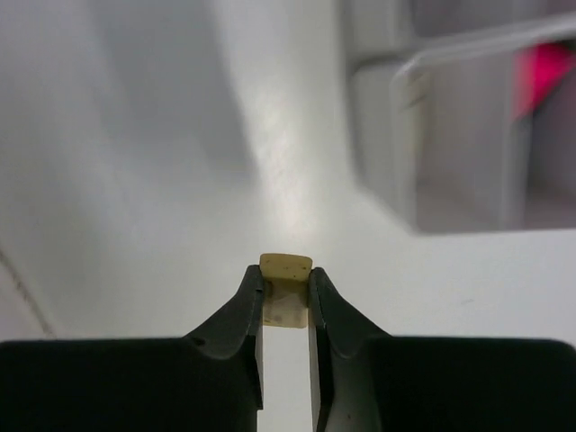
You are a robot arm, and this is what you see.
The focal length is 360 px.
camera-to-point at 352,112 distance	22.8 cm
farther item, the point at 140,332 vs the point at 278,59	the point at 140,332
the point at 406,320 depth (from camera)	32.1 cm
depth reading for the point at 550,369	3.2 cm
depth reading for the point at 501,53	15.9 cm
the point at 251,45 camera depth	21.9 cm
